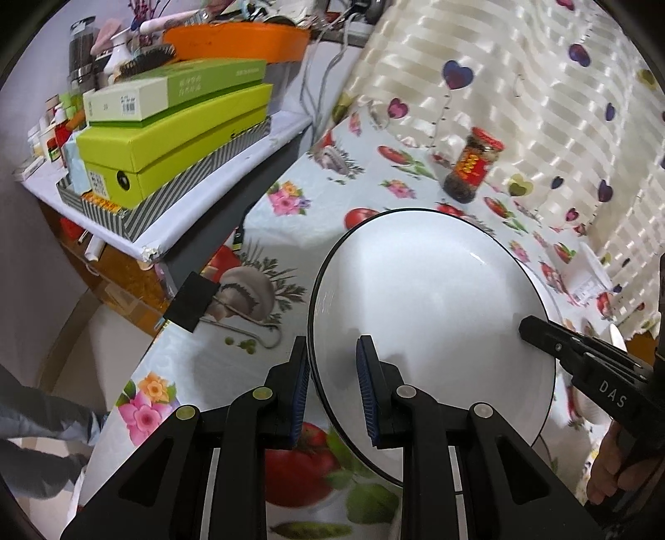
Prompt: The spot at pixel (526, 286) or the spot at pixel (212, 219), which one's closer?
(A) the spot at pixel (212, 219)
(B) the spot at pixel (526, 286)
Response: B

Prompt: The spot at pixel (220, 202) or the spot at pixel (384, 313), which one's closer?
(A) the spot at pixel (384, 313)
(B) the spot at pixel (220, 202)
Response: A

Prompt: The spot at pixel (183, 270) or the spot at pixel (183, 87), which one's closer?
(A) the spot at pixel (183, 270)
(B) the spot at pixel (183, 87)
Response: B

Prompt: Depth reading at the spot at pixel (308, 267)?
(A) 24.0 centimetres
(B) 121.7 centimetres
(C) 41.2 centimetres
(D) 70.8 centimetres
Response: A

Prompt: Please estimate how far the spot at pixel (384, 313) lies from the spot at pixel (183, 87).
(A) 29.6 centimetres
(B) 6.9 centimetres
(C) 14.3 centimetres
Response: A

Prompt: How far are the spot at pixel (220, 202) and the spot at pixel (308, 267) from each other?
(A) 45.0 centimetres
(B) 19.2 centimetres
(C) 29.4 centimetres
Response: B

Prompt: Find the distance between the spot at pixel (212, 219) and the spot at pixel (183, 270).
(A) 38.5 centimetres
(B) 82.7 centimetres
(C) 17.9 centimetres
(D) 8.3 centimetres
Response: D

